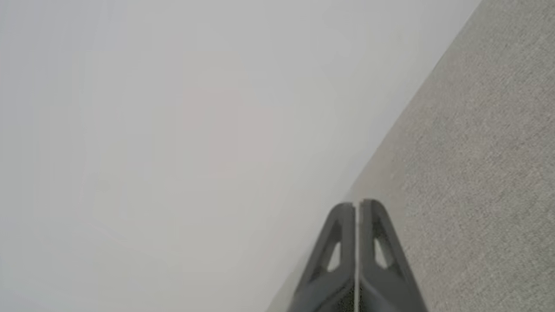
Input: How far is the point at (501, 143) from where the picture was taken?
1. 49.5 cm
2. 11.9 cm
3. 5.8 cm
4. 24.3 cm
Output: 4. 24.3 cm
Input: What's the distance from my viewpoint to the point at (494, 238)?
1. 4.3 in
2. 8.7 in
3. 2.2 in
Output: 2. 8.7 in
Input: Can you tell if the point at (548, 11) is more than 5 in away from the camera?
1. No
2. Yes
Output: 2. Yes
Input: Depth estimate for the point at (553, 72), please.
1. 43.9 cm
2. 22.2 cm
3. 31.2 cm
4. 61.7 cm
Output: 2. 22.2 cm
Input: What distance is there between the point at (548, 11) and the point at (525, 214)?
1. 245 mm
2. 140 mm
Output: 2. 140 mm
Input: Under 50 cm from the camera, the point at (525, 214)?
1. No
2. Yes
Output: 2. Yes
